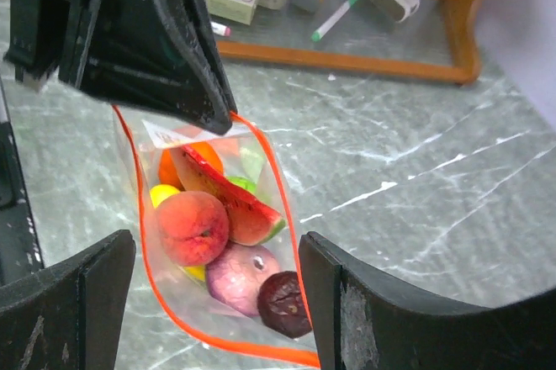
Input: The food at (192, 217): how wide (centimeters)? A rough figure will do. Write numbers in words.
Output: six centimetres
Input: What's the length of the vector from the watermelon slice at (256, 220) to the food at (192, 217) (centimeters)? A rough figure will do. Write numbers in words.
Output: five centimetres
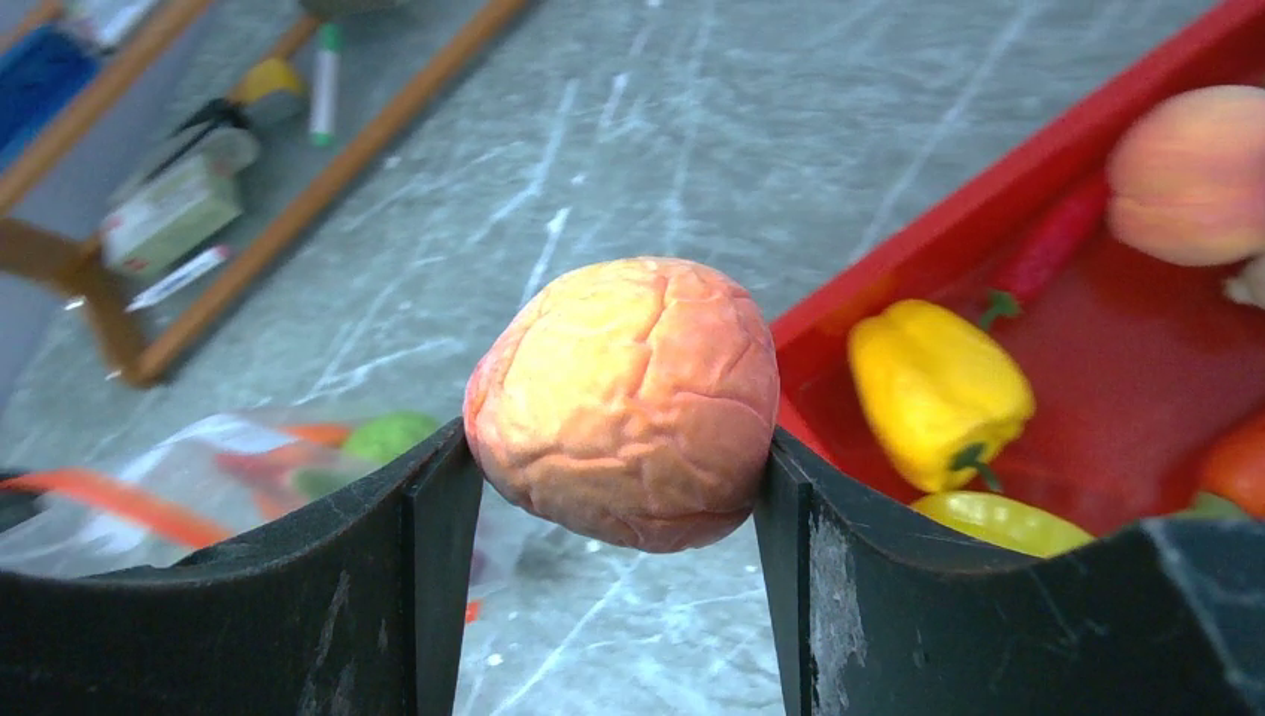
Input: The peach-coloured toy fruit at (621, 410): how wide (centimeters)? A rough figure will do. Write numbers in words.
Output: six centimetres
